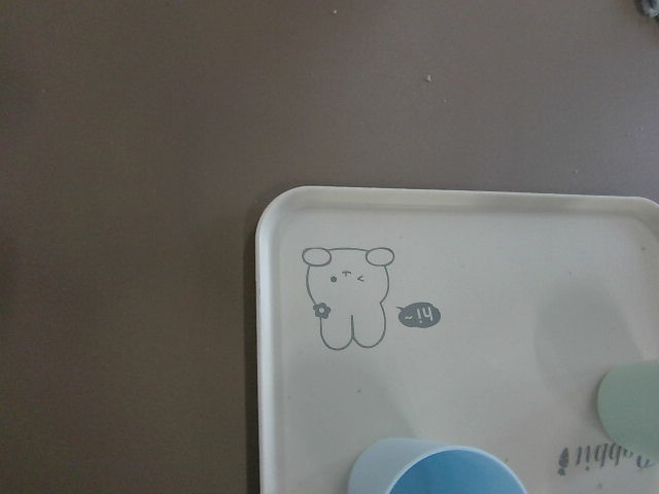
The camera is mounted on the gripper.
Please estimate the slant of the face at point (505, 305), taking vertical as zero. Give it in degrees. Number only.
90

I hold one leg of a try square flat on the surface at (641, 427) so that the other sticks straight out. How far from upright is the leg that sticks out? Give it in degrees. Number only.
87

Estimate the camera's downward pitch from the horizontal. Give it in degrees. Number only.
73

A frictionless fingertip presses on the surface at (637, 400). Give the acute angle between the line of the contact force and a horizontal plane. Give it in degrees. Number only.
0

